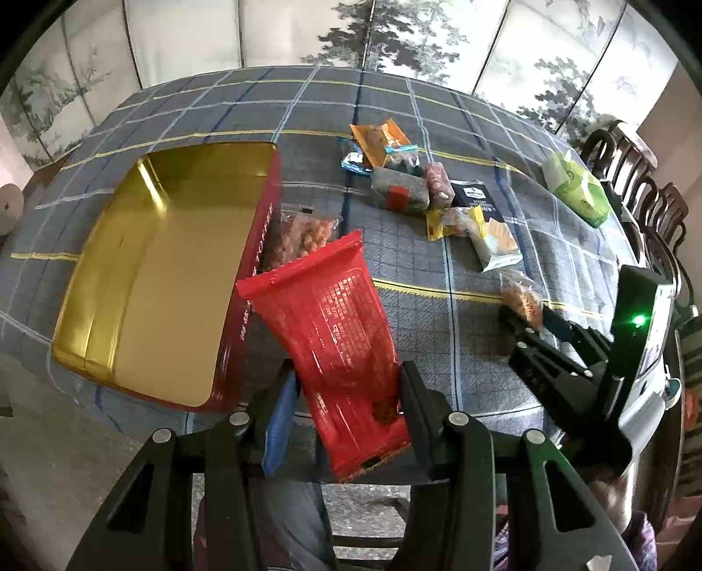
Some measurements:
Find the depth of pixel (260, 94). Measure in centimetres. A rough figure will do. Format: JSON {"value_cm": 36}
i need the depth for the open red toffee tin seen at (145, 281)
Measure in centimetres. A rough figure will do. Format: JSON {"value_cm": 20}
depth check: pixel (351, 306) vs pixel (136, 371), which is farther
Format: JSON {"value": "pixel (136, 371)"}
